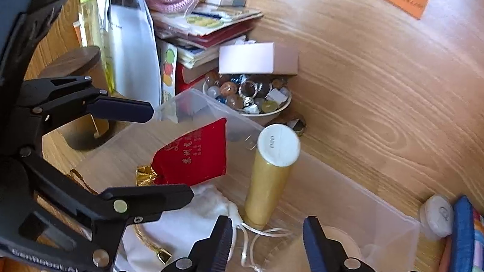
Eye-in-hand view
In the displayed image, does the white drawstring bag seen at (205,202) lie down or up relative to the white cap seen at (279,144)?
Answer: down
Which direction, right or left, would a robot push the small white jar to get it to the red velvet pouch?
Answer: left
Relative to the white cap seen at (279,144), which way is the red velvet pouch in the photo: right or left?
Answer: left
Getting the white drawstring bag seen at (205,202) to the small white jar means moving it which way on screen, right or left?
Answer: right
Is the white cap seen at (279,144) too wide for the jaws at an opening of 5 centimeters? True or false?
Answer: false
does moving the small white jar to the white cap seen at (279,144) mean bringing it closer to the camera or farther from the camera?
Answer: closer
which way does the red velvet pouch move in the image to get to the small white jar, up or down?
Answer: down
